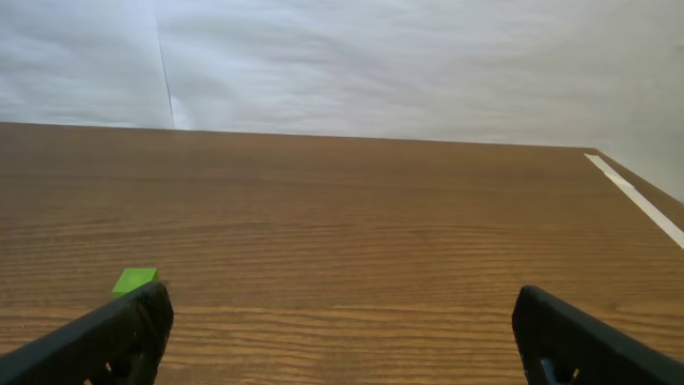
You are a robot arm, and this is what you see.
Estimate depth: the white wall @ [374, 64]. 22 inches
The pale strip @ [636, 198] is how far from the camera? 21 inches
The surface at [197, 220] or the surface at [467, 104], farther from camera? The surface at [467, 104]
